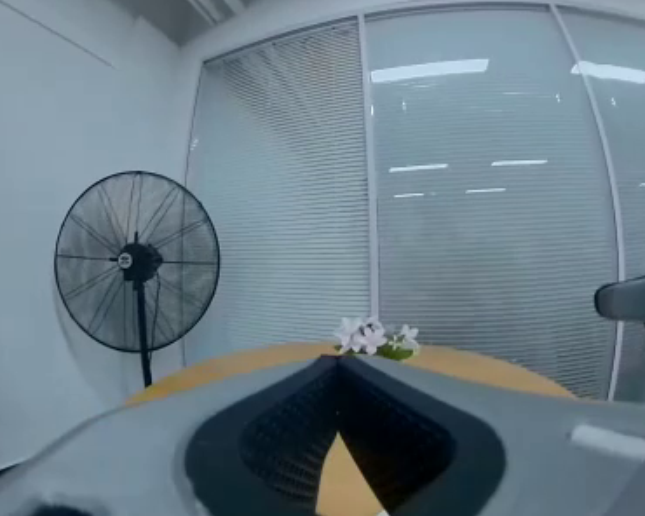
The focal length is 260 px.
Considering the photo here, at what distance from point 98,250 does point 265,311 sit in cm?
78.2

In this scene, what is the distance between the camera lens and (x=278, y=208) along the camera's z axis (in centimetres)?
123.2

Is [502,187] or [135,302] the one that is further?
[135,302]

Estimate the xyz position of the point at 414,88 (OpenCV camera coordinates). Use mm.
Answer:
(423, -784, 1026)

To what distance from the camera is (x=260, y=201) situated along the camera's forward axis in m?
1.263

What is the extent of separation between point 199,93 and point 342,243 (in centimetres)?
136.6

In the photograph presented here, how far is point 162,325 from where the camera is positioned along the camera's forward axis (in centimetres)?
113.3

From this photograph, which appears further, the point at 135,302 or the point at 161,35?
the point at 161,35

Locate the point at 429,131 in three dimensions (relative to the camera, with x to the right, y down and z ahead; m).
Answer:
(0.469, -0.547, 1.012)

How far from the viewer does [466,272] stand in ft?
3.206

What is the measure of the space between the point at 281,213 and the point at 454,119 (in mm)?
902

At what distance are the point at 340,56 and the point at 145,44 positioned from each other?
129.5 centimetres

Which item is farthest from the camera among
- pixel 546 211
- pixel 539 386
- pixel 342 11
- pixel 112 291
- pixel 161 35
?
pixel 161 35

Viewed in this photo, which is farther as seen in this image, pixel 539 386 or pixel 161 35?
pixel 161 35

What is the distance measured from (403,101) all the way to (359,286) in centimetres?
86.4

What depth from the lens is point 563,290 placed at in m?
0.844

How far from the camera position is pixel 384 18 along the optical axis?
3.473 feet

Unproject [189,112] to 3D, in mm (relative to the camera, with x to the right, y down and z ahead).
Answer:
(-855, -897, 1414)

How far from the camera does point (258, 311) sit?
4.131ft

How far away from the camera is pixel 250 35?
1.308 m

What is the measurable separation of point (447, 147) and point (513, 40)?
0.732 meters

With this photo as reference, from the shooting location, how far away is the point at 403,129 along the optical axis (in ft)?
3.439

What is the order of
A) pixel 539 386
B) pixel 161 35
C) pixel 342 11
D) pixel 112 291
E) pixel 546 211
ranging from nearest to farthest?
pixel 539 386, pixel 546 211, pixel 112 291, pixel 342 11, pixel 161 35
